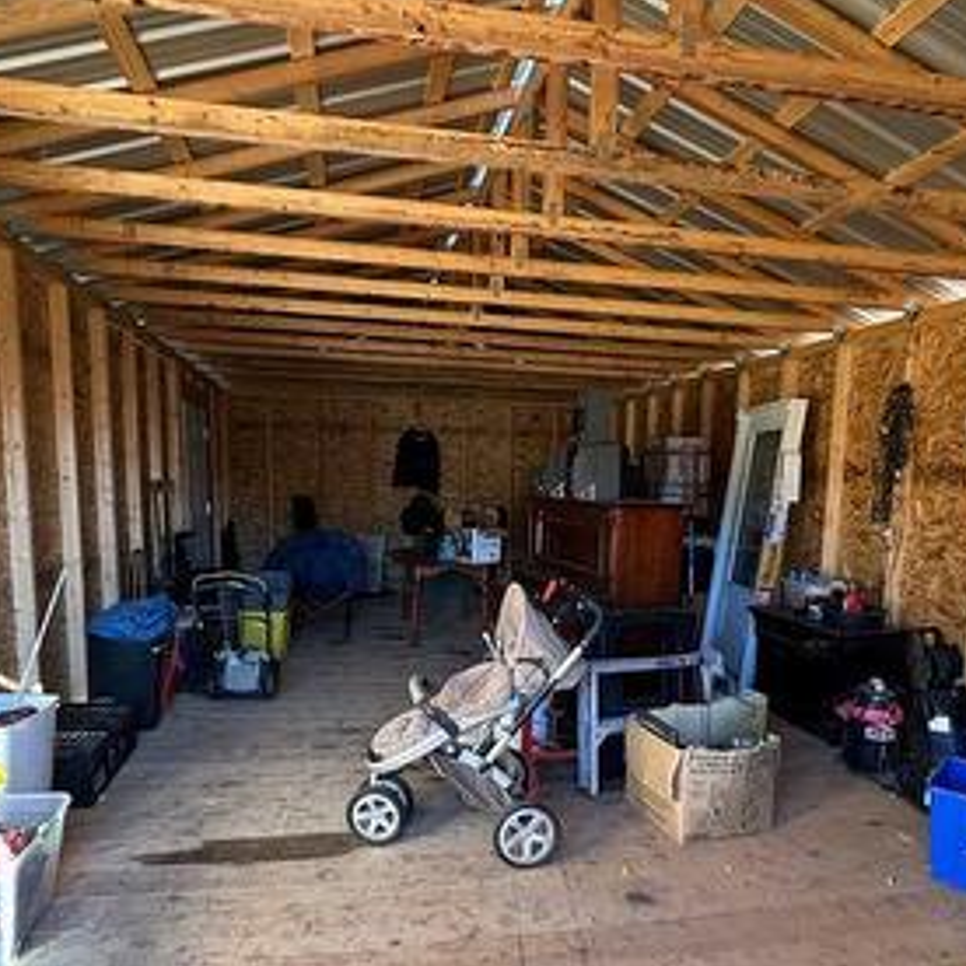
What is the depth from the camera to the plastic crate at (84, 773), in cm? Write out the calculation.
Edges: (84, 729), (84, 808)
Actual size across the view ≈ 35.3 cm
Size in pixels = 808 − 729 = 79 px
Focal length ≈ 740 px
Distance = focal length × actual size ÷ size in pixels = 740 × 35.3 ÷ 79 = 330.7 cm
